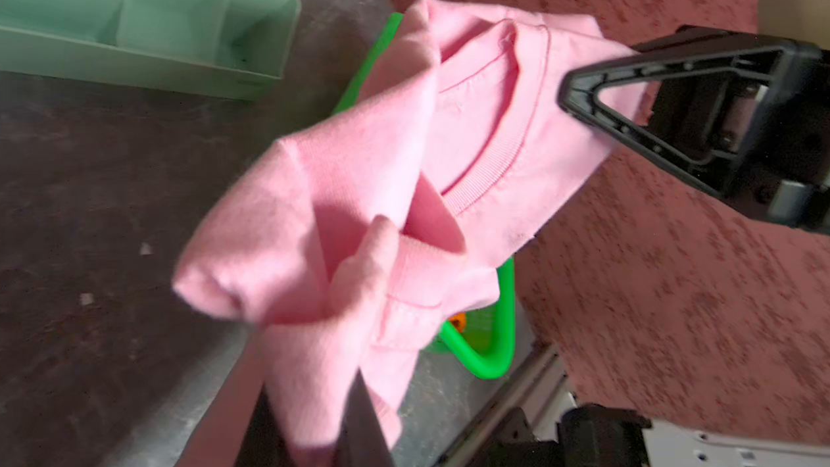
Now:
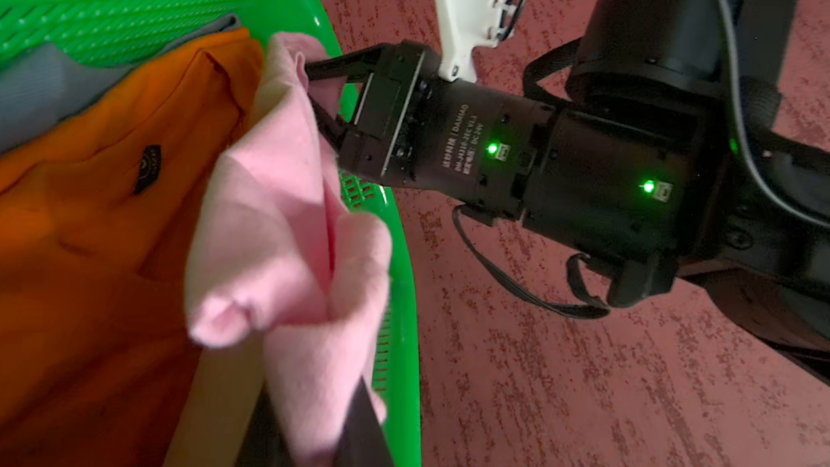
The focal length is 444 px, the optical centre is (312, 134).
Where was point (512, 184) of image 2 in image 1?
moved
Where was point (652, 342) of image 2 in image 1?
hidden
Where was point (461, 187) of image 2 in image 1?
moved
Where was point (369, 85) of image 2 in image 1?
moved
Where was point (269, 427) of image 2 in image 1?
on the gripper
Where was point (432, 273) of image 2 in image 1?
hidden
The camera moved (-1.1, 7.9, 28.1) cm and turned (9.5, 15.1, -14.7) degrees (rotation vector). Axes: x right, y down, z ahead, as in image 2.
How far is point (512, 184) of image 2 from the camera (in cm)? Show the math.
Same point in image 1: it moved, so can't triangulate
Depth ~ 19.7 cm
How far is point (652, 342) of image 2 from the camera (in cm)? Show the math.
Same point in image 1: hidden, so can't triangulate
Depth ~ 42.1 cm
